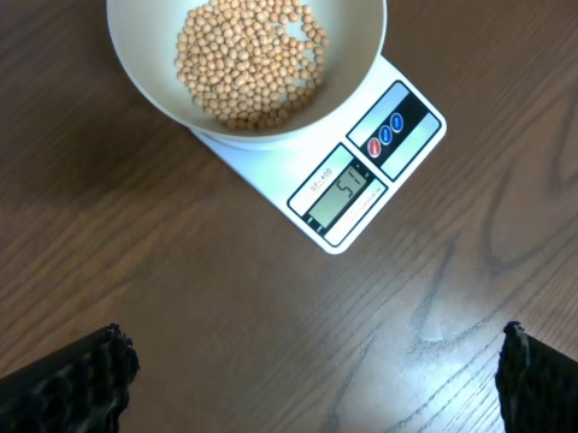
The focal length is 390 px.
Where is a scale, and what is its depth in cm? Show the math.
Pixel: (331, 178)
Endpoints: (265, 196), (386, 61)
Size in pixels = sqrt((386 - 265)^2 + (196 - 61)^2) = 181 px
Physical size: about 15.0 cm
Distance = focal length * physical size / size in pixels = 390 * 15.0 / 181 = 32.3 cm
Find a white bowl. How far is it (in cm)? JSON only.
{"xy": [146, 22], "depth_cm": 25.4}
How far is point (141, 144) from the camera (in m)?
0.32
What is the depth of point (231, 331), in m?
0.32
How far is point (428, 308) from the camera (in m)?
0.33
